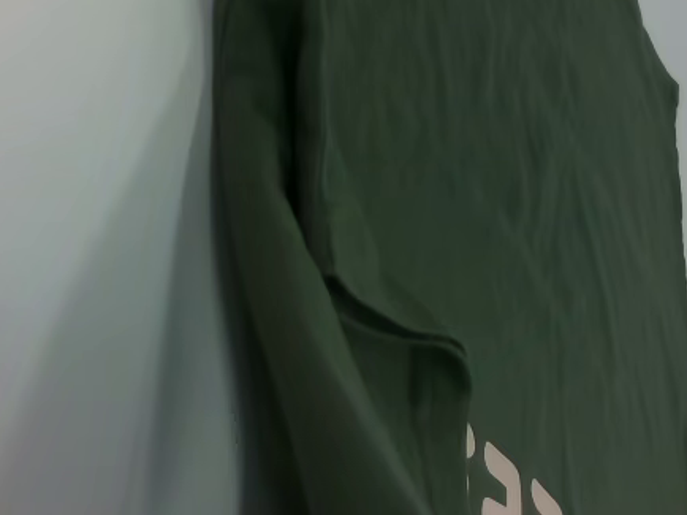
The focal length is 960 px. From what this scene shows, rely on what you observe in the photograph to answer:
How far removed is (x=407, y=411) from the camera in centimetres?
29.6

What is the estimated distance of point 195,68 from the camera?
0.799 ft

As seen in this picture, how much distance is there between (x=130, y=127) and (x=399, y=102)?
0.492 ft

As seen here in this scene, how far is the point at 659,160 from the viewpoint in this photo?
0.71 metres

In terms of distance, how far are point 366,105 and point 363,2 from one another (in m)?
0.04

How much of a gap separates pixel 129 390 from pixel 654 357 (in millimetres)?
439

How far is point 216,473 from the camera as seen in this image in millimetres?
213

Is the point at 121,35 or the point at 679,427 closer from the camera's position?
the point at 121,35

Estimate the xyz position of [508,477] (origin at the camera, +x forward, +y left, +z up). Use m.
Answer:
(0.355, -0.060, -0.080)

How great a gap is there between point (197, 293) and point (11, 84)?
0.208ft

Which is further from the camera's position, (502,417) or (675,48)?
(675,48)

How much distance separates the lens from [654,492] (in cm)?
51.1

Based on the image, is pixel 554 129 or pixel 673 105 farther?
pixel 673 105

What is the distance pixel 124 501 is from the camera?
18.7cm

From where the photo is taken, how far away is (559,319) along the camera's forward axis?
443mm

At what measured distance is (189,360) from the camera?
21.4 cm

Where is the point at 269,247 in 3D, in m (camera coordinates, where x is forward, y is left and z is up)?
(0.232, 0.018, 0.002)

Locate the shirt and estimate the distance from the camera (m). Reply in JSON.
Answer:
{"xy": [486, 211], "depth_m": 0.395}
